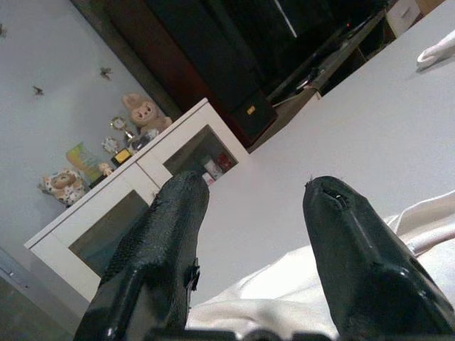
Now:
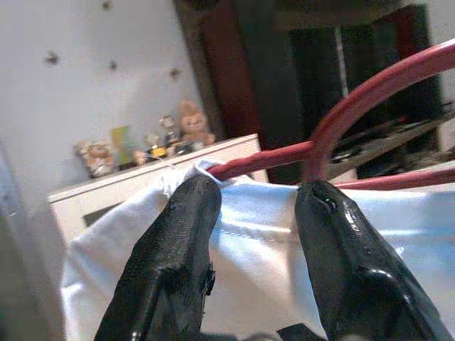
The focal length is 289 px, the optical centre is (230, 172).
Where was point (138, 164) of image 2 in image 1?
[106, 175]
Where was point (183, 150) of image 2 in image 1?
[141, 143]
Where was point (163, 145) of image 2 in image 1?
[124, 147]
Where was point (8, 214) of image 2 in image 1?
[6, 275]
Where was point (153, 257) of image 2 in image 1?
on the gripper
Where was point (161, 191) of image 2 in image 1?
moved
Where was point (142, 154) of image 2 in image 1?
[107, 164]
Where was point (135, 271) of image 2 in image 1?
on the gripper
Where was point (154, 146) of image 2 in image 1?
[116, 152]
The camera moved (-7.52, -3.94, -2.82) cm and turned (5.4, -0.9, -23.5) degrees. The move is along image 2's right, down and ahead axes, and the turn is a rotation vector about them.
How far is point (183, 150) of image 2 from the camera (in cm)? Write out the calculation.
In image 1: (141, 143)
Lens distortion: small
Corrected for the turn = (141, 143) rotated by (-5.4, 0.9, 23.5) degrees = (160, 138)
Shift in x = 160 - 183 = -23 px
Pixels from centre = 160 - 230 = -70 px
Depth = (focal length · move right - pixels from centre · move ahead) / shift = (289 · (-7.52) - (-70) · (-2.82)) / (-23) = (-2173.28 - 197.4) / (-23) = -2370.68 / (-23) = 103.1 cm
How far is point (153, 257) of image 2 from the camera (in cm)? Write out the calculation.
In image 1: it moves with the camera, so can't triangulate
Depth by eye ≈ 6.1 cm
